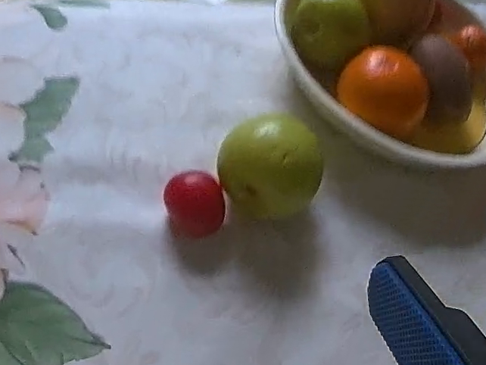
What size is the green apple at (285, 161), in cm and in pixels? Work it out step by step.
Actual size ≈ 5.2 cm
Edges: (220, 181), (321, 151)
Size in pixels = √((321 - 220)² + (181 - 151)²) = 105 px
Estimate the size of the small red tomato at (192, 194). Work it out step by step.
Actual size ≈ 3.4 cm
Edges: (187, 171), (203, 236)
Size in pixels = √((203 - 187)² + (236 - 171)²) = 67 px
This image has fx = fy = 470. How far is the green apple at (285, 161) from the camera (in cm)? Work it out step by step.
Distance = focal length · actual size / size in pixels = 470 · 5.2 / 105 = 23.3 cm
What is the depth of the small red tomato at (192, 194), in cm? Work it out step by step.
Distance = focal length · actual size / size in pixels = 470 · 3.4 / 67 = 23.9 cm
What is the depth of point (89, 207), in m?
0.245
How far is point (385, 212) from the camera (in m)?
0.251
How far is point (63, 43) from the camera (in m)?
0.317
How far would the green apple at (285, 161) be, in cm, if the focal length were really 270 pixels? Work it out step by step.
Distance = focal length · actual size / size in pixels = 270 · 5.2 / 105 = 13.4 cm
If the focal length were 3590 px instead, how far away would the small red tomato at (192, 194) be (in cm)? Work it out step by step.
Distance = focal length · actual size / size in pixels = 3590 · 3.4 / 67 = 182.2 cm
